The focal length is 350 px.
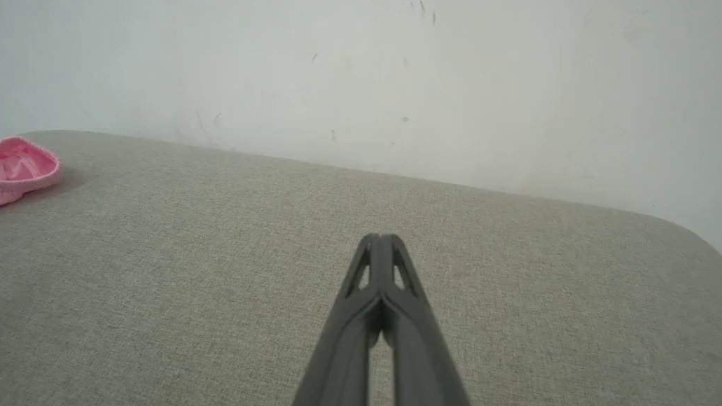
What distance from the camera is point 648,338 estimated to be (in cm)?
26.2

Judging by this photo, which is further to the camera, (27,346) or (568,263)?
(568,263)

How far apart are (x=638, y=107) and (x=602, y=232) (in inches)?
8.56

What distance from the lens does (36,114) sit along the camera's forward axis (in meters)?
0.771

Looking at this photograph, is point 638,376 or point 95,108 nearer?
point 638,376

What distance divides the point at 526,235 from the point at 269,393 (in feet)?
0.950

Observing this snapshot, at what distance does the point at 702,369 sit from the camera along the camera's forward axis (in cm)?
24.0

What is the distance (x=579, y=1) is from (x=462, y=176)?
29.4 centimetres

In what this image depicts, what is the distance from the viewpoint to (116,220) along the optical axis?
0.350 meters

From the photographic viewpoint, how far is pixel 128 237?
0.330 meters

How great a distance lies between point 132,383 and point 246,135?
49.8 centimetres

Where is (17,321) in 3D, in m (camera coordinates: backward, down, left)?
(-0.258, 0.087, 0.252)

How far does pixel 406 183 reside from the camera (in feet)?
1.494

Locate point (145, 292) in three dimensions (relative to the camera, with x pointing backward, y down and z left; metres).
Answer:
(-0.278, 0.070, 0.168)

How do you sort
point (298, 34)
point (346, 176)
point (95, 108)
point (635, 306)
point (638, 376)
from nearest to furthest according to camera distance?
point (638, 376), point (635, 306), point (346, 176), point (298, 34), point (95, 108)

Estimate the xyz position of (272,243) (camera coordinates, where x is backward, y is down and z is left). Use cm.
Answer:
(-33.0, 3.8, 8.2)

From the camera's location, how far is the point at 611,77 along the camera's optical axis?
1.461 ft

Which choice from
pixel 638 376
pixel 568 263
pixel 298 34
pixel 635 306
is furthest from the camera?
pixel 298 34

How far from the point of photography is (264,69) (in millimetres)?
573

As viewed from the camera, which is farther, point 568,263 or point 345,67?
point 345,67

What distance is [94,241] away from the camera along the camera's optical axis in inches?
12.72

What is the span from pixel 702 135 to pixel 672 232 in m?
0.176

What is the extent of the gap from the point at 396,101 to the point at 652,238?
1.276ft
